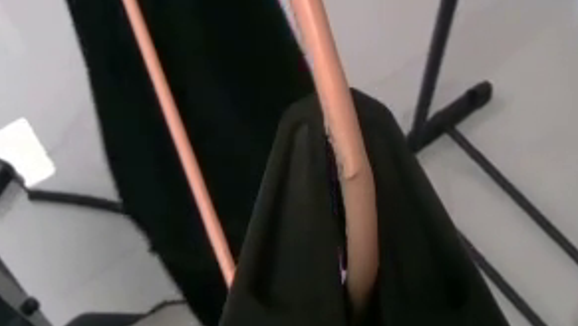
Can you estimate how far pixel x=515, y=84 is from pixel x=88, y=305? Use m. ~0.94 m
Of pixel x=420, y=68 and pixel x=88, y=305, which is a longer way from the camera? pixel x=420, y=68
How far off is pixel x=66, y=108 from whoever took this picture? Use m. ~1.32 m
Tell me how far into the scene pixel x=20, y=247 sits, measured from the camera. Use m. ~1.22 m
